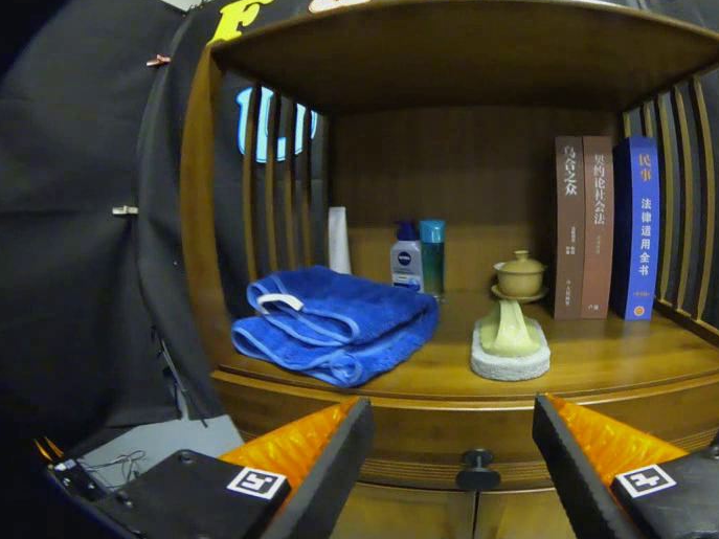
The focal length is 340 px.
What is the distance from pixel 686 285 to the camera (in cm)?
27.7

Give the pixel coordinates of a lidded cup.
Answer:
(519, 276)

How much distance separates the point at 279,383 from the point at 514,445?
0.707 feet

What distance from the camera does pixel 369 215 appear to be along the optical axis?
60.4 cm

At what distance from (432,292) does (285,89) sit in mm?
415

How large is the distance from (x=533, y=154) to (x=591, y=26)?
324 mm

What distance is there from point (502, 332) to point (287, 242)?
0.328m

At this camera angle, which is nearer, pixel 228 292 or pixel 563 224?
pixel 563 224

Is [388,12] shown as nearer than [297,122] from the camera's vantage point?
Yes

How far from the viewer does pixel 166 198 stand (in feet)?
3.505

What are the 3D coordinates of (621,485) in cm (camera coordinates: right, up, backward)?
(5.7, -6.3, -4.8)

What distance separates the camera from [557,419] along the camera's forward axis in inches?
3.95

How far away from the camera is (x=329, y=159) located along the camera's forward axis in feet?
1.927

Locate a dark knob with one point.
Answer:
(477, 471)

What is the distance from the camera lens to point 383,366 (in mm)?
297

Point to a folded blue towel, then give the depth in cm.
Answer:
(333, 326), 32.1 cm

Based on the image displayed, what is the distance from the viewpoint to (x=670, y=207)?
12.12 inches

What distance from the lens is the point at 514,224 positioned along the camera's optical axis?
0.524 m

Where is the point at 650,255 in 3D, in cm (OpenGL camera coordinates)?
(34.5, 1.7, -30.4)

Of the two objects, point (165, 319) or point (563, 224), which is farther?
point (165, 319)
